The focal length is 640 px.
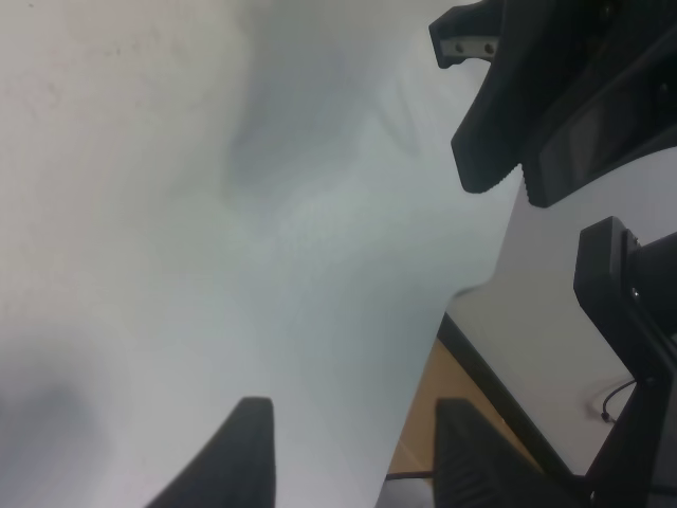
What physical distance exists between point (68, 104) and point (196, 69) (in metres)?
0.063

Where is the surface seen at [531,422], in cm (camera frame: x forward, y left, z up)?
(188.8, -56.6, -50.0)

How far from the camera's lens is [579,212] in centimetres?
134.8

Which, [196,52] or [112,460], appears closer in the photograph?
[112,460]

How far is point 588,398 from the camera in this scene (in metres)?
1.737

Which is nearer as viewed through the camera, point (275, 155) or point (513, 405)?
point (275, 155)

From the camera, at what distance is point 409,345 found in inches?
11.55

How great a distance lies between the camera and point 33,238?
183 millimetres

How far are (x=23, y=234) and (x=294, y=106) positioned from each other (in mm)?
147

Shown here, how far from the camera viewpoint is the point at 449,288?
0.336m

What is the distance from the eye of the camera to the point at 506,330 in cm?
168.6

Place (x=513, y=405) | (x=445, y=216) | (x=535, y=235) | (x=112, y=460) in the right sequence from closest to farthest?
(x=112, y=460) < (x=445, y=216) < (x=535, y=235) < (x=513, y=405)

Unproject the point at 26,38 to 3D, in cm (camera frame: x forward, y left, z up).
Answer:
(20.6, 9.8, 6.7)

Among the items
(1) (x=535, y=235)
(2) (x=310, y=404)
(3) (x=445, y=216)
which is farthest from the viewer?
(1) (x=535, y=235)

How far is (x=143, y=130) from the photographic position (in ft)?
0.741

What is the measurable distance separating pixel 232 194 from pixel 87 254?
6.7cm

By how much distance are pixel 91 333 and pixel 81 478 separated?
0.039 m

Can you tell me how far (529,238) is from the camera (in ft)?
4.779

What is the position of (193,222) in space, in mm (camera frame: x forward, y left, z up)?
(227, 51, 10)

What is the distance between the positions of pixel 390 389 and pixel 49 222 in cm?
15.1

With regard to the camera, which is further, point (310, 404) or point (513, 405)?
point (513, 405)

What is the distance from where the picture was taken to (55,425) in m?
0.169

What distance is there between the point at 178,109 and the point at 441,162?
0.612 feet
